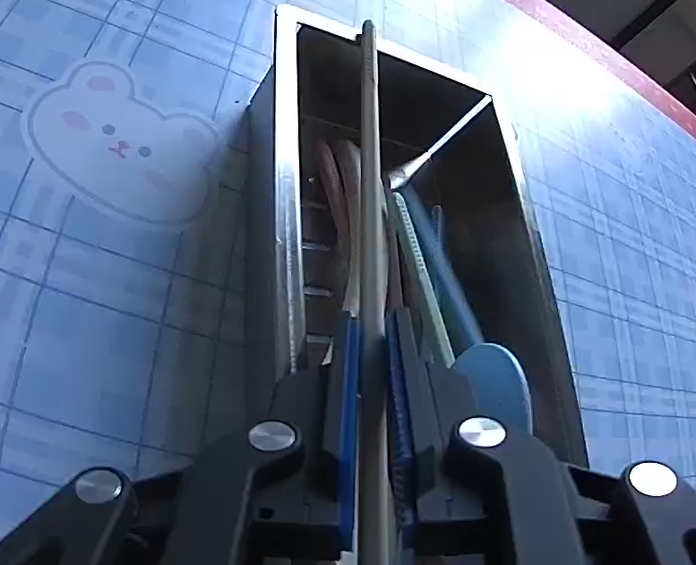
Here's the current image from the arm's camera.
(1) How much further from the camera does pixel (611, 214) appear to be than pixel (82, 443)?
[a] 4.8cm
[b] 17.2cm
[c] 9.1cm
[d] 32.4cm
Solution: [b] 17.2cm
(2) Distance of pixel (60, 101) from the lens?
[a] 8.3cm
[b] 15.2cm
[c] 4.6cm
[d] 2.5cm
Solution: [b] 15.2cm
(3) I'd like the distance from the camera to pixel (545, 261).
[a] 17.6cm
[b] 28.0cm
[c] 11.0cm
[d] 6.9cm
Solution: [a] 17.6cm
(4) Does pixel (553, 103) or pixel (494, 386) sit farther from the camera?
[a] pixel (494, 386)
[b] pixel (553, 103)
Solution: [b] pixel (553, 103)
